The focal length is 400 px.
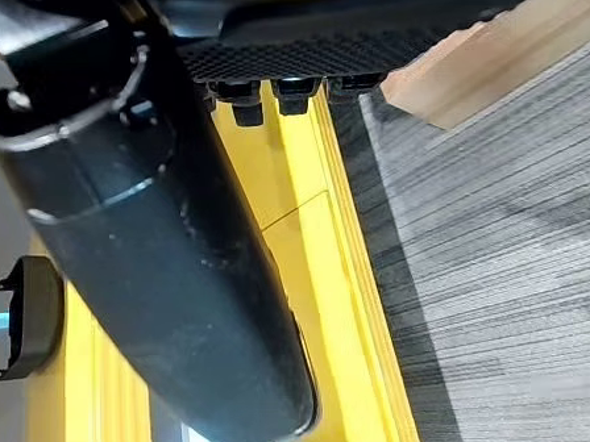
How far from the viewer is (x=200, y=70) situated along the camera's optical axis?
2.92 inches

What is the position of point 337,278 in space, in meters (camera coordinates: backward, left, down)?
(-0.691, -0.072, 0.098)

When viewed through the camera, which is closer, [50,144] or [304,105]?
[50,144]

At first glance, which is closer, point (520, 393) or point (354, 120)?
point (520, 393)

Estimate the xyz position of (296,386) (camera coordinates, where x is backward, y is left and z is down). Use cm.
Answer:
(-10.9, 0.0, 4.5)

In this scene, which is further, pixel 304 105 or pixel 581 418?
pixel 581 418

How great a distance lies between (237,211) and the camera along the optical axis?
80 mm

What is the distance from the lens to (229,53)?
6.8 centimetres

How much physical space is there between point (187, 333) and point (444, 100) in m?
0.685

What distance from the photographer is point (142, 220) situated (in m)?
0.065

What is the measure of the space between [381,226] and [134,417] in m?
0.635

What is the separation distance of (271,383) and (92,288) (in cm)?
5.1

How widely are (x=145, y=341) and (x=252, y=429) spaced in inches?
1.70

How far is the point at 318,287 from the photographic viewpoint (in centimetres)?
72.1

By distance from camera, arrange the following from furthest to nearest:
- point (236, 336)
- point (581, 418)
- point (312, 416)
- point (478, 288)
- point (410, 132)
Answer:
point (410, 132)
point (478, 288)
point (581, 418)
point (312, 416)
point (236, 336)

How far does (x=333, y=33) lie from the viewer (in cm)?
6.1

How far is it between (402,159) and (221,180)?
0.835 m

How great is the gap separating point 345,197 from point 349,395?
1.087 feet

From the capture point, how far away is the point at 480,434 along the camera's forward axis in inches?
27.15

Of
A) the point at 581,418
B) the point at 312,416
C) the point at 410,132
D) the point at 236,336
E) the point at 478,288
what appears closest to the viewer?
the point at 236,336

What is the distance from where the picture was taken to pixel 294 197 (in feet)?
2.618

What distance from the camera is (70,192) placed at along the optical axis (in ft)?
0.196

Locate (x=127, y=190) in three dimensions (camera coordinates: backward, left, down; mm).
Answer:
(-62, 27, -5)
